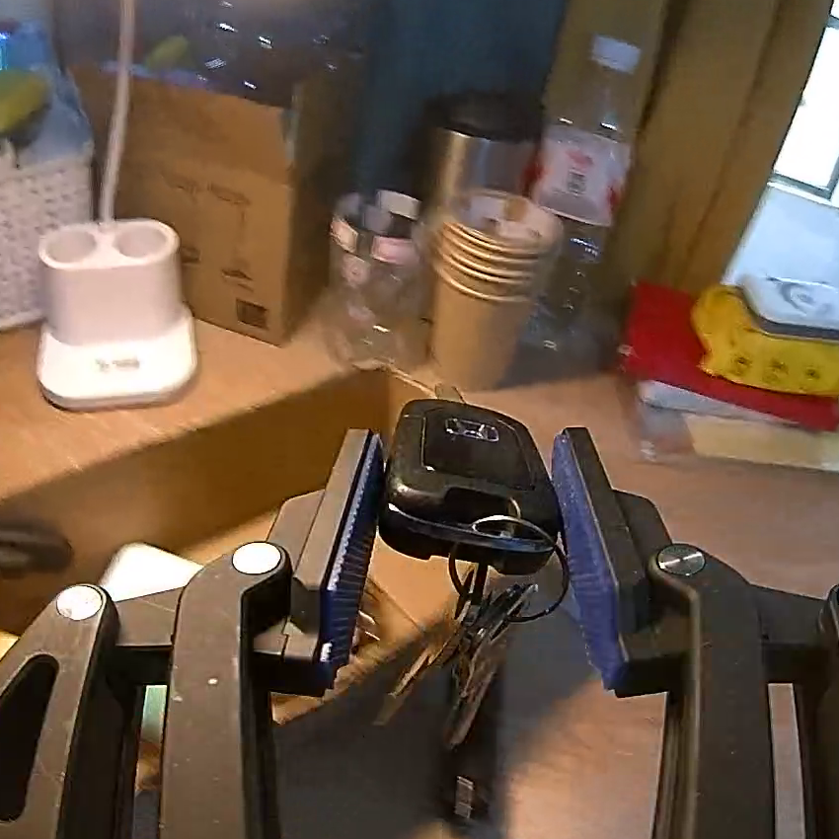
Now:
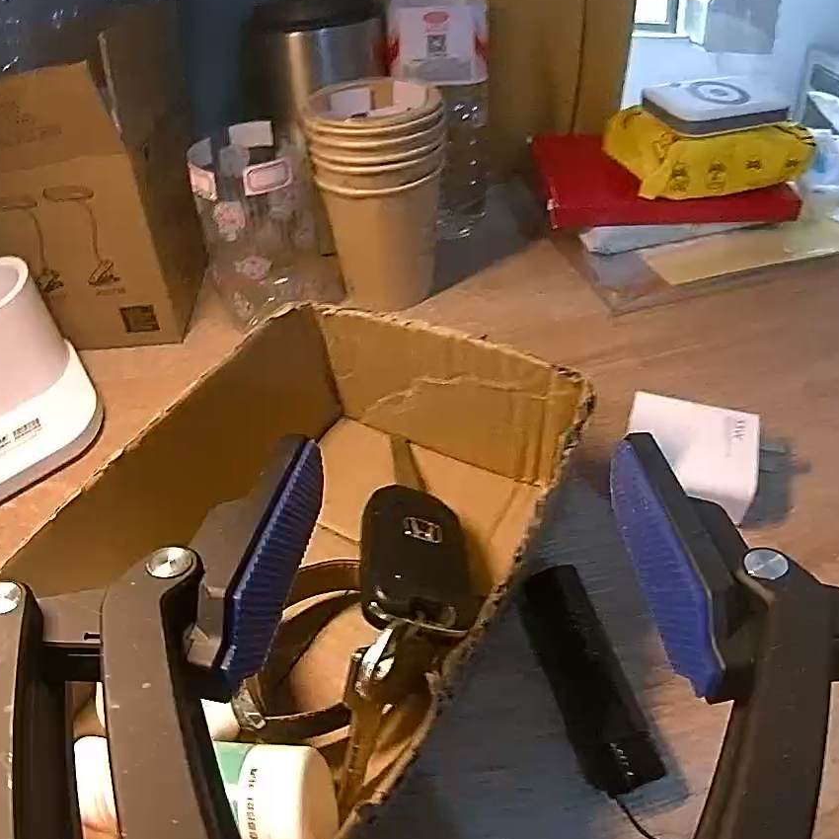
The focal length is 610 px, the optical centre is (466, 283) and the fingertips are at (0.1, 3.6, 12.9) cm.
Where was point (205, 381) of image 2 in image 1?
[289, 396]
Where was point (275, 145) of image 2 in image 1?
[414, 220]
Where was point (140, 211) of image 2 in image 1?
[285, 234]
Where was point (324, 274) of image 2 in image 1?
[417, 337]
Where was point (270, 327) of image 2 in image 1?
[354, 375]
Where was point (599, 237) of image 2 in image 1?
[655, 391]
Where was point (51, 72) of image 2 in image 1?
[249, 104]
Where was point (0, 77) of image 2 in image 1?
[204, 80]
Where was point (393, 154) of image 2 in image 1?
[502, 269]
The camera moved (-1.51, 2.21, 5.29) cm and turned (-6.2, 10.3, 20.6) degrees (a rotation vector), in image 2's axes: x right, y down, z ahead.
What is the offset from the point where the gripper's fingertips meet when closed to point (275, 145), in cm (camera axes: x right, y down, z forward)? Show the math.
In image 1: (414, 220)
Lens distortion: too large to triangulate
Estimated depth ≈ 31.9 cm
Right of the camera ≈ -10.5 cm
Down from the camera ≈ -7.6 cm
From the fingertips = (right, down, depth) - fingertips = (-10.5, -7.6, 31.9) - (0.1, 3.6, 12.9) = (-10.6, -11.2, 19.0) cm
Between the fingers? no
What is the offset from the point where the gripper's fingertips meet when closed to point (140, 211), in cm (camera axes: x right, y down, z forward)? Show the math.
In image 1: (285, 234)
Lens distortion: too large to triangulate
Estimated depth ≈ 27.4 cm
Right of the camera ≈ -16.4 cm
Down from the camera ≈ -3.6 cm
From the fingertips = (right, down, depth) - fingertips = (-16.4, -3.6, 27.4) - (0.1, 3.6, 12.9) = (-16.5, -7.2, 14.5) cm
Between the fingers? no
